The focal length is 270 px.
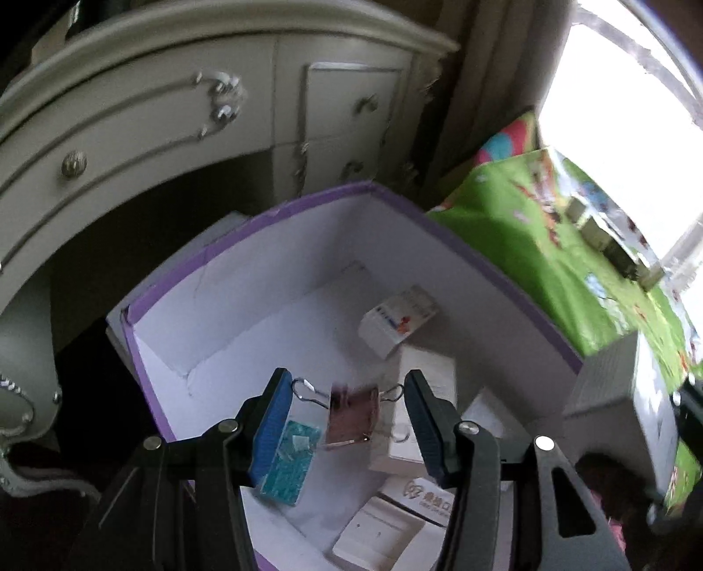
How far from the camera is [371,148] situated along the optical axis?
0.416m

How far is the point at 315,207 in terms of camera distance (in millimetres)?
231

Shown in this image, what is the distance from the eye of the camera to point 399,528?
16.9 centimetres

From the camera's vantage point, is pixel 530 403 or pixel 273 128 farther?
pixel 273 128

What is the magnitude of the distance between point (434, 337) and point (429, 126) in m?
0.460

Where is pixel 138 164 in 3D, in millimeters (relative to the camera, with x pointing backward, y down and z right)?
(-193, -146, -219)

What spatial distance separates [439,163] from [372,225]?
367 millimetres

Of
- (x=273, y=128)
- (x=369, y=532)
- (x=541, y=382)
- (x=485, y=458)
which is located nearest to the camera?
(x=485, y=458)

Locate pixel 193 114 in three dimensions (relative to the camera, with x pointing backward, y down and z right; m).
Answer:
(-0.197, -0.197, -0.160)

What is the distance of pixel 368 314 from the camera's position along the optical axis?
0.254 meters

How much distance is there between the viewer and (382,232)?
27.1cm

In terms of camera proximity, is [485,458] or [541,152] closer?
[485,458]

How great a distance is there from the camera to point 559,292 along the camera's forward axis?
191 millimetres

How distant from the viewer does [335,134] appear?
330 millimetres

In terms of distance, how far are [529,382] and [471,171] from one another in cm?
22.7

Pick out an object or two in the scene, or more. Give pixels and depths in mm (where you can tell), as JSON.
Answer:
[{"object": "small pink binder clip", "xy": [354, 415]}, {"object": "purple-rimmed white storage box", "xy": [307, 203], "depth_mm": 225}, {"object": "teal box", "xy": [287, 457], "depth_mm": 183}]

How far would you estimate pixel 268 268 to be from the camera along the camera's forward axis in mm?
238

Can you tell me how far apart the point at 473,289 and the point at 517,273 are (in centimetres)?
4.4
